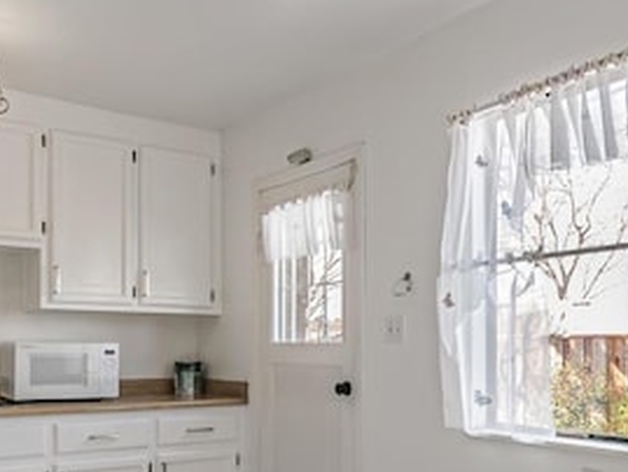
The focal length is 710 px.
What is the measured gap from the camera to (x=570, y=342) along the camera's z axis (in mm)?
2335

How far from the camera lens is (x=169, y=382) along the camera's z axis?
4314 mm

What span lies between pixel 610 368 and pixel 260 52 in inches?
78.5

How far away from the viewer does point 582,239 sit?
233 centimetres

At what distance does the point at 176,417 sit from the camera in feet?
12.1

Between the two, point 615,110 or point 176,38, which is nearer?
point 615,110

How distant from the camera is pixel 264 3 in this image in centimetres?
281

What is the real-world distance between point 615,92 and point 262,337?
7.37 ft

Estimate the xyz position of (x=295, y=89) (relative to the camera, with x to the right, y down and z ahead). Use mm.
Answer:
(-91, -714, 3690)

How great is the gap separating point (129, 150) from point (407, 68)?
1.73 m

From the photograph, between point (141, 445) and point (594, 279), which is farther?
point (141, 445)

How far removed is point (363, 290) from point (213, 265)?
135 centimetres

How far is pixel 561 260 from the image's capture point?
93.2 inches

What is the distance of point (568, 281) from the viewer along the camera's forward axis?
92.5 inches

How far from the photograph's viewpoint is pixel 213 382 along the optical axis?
4240 mm

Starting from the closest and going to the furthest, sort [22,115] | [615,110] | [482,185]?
[615,110]
[482,185]
[22,115]

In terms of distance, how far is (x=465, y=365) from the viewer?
2527 mm

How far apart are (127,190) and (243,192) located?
2.12 feet

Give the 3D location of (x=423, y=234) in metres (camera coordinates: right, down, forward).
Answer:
(0.44, 0.01, 2.87)

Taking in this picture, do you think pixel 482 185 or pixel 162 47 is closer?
pixel 482 185

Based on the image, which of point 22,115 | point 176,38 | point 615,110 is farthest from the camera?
point 22,115

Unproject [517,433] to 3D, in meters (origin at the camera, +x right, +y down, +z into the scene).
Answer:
(0.70, 0.68, 2.34)

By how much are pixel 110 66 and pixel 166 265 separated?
45.4 inches
